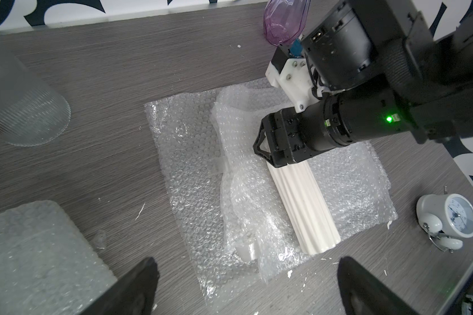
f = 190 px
[INFO] left/right shift for the alarm clock at x=448, y=219: 37.1 centimeters right
[INFO] measured fingertip distance to the white ribbed vase at x=305, y=205: 19.7 centimeters
[INFO] remaining fingertip advance to the alarm clock at x=448, y=219: 19.8 centimeters
